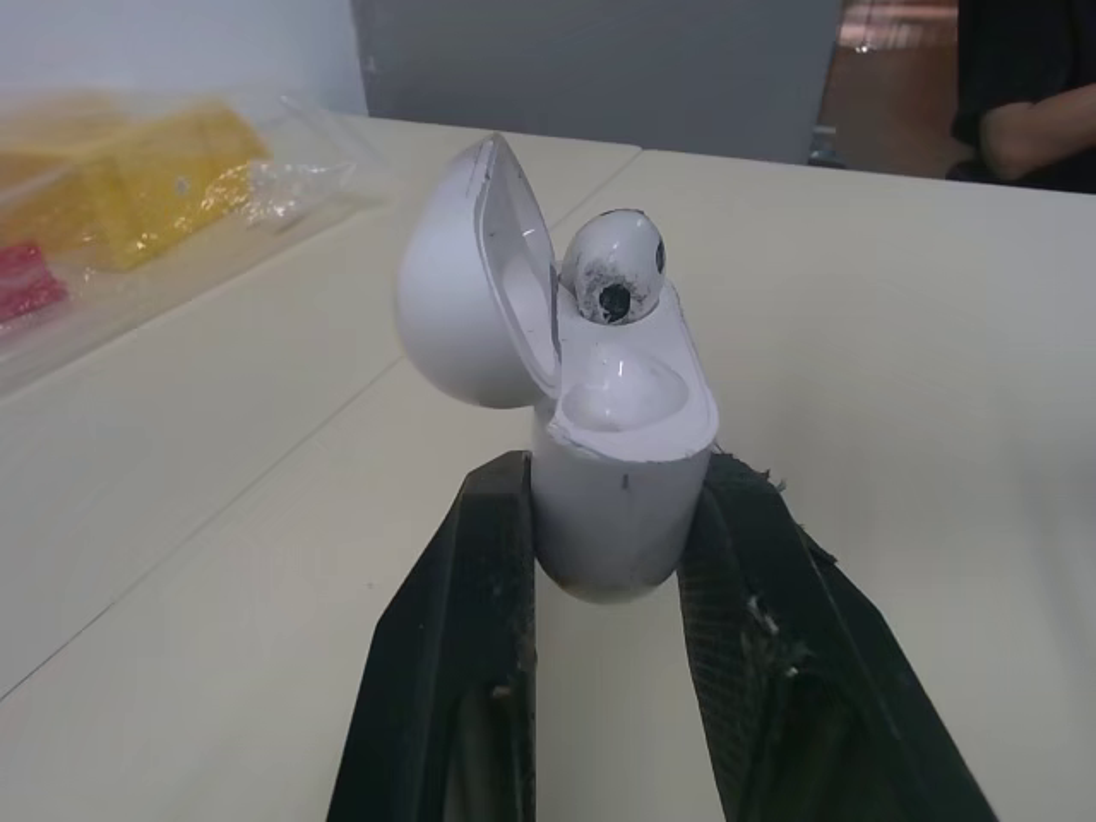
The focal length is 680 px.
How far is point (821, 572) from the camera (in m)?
0.066
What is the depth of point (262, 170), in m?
0.450
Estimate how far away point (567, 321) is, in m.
0.077
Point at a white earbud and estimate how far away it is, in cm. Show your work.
Position in the image: (613, 264)
Edge pixels: (589, 221), (644, 316)
Apparent span = sqrt((644 - 589)^2 + (316 - 221)^2) = 110 px
True span: about 1.3 cm
Depth = focal length * true span / apparent span = 680 * 1.3 / 110 = 8.0 cm
